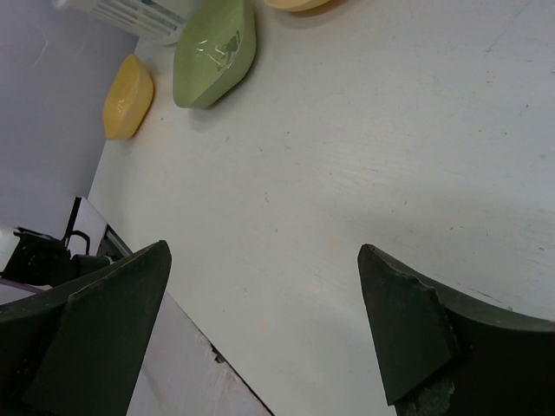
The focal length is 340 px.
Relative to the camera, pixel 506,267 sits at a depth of 18 centimetres.
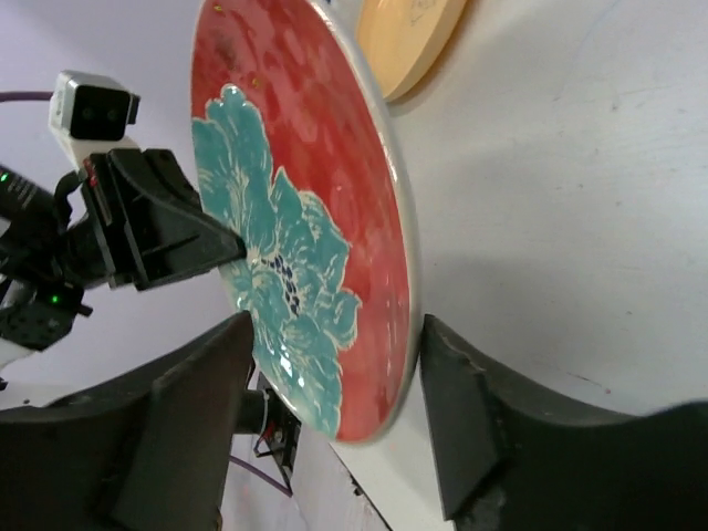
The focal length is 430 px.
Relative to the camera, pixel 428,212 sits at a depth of 34 centimetres.
